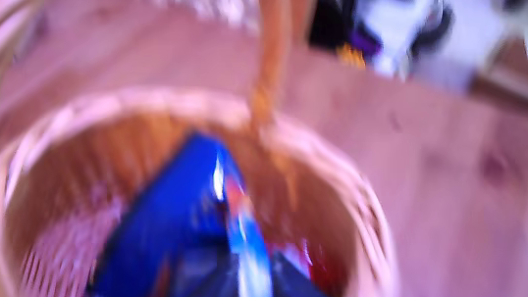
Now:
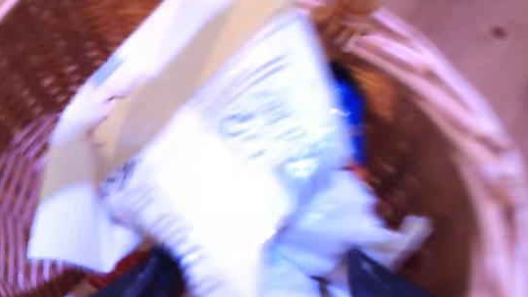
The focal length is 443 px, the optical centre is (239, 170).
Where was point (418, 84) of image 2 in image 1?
[311, 161]
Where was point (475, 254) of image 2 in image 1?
[359, 256]
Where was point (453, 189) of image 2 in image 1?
[345, 223]
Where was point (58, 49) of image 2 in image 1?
[68, 177]
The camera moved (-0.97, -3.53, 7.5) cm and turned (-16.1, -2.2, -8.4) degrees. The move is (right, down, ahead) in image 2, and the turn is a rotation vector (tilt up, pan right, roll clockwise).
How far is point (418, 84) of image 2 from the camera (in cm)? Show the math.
Match in image 1: (311, 161)
Lens distortion: small
Corrected for the turn = (311, 161) rotated by (16.1, 2.2, 8.4) degrees = (342, 45)
Parallax in x = 342 − 418 = -76 px
Pixels from centre = 342 − 239 = 103 px
Depth = (focal length × move right − pixels from centre × move ahead) / parallax = (443 × (-0.97) − 103 × 7.5) / (-76) = (-429.71 − 772.5) / (-76) = -1202.21 / (-76) = 15.8 cm
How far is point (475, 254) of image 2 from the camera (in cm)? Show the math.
Match in image 1: (359, 256)
Lens distortion: small
Corrected for the turn = (359, 256) rotated by (16.1, 2.2, 8.4) degrees = (370, 149)
Parallax in x = 370 − 475 = -105 px
Pixels from centre = 370 − 239 = 131 px
Depth = (focal length × move right − pixels from centre × move ahead) / parallax = (443 × (-0.97) − 131 × 7.5) / (-105) = (-429.71 − 982.5) / (-105) = -1412.21 / (-105) = 13.4 cm
